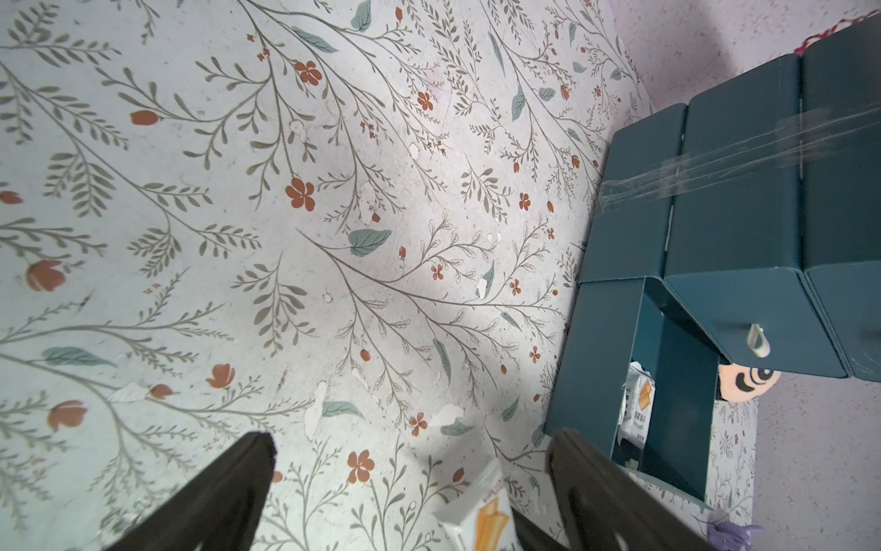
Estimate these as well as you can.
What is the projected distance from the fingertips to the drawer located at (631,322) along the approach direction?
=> 151 mm
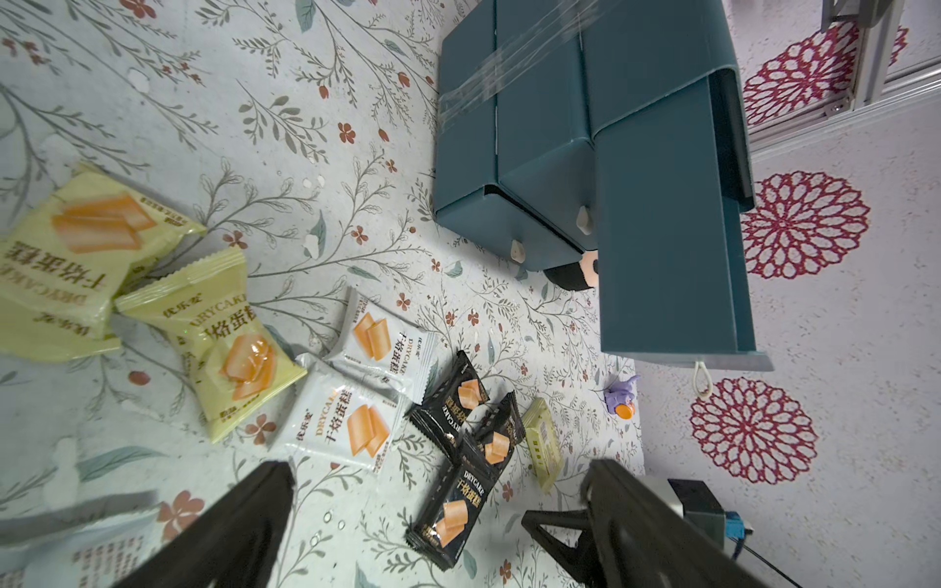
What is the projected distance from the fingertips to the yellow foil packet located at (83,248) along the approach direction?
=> 64 mm
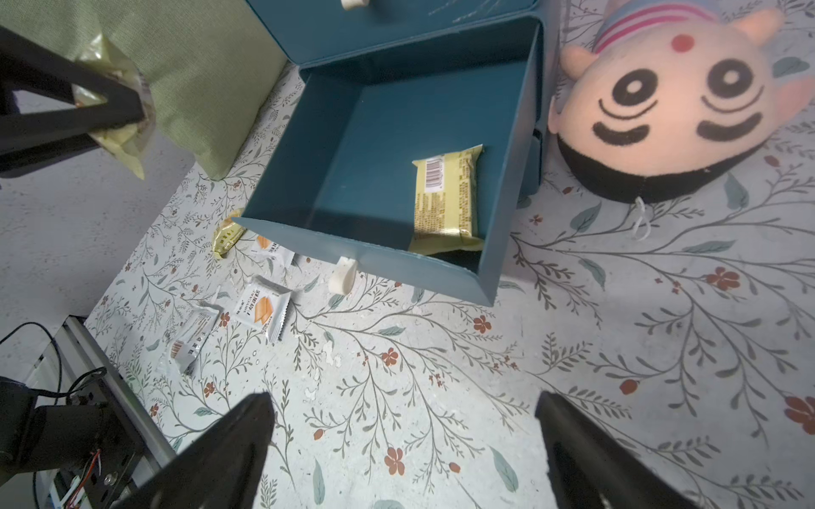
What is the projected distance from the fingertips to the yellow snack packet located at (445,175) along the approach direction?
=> 148 mm
